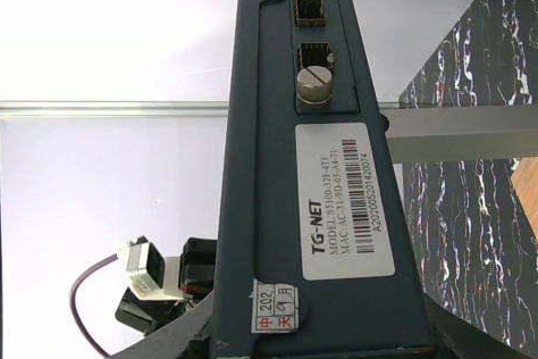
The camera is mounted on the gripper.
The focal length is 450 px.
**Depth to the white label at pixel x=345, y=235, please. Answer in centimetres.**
I'd say 10.1cm.

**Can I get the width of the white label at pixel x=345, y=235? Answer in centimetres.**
Around 2.0cm, I'd say.

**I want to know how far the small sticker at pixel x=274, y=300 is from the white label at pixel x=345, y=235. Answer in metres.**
Estimated: 0.023m.

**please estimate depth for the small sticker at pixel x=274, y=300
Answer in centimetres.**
Estimated at 9.0cm.

